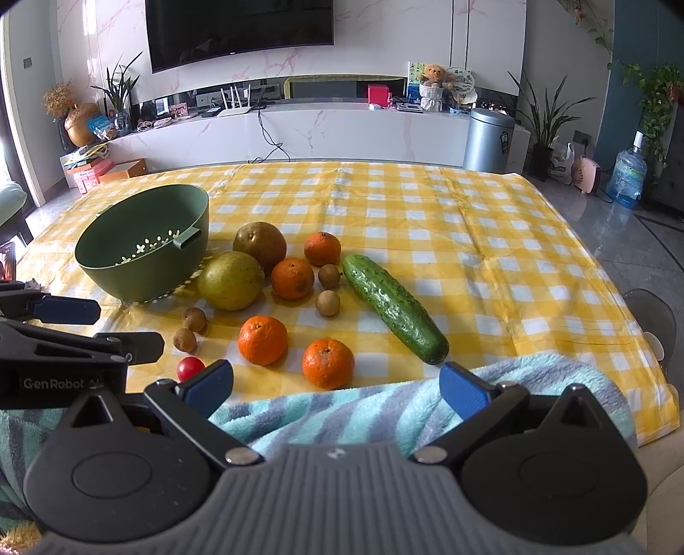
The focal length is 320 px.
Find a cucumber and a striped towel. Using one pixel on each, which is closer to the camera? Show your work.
Cucumber: at (395, 305), depth ≈ 29.7 cm
Striped towel: at (409, 413), depth ≈ 15.1 cm
Comparison: 15.1 < 29.7
Closer to the camera: striped towel
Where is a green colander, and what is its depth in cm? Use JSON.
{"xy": [131, 234], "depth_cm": 41.6}
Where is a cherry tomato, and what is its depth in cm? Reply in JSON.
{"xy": [188, 365], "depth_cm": 26.2}
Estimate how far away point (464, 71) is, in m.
1.50
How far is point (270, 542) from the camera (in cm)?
3.5
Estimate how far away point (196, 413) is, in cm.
7.1
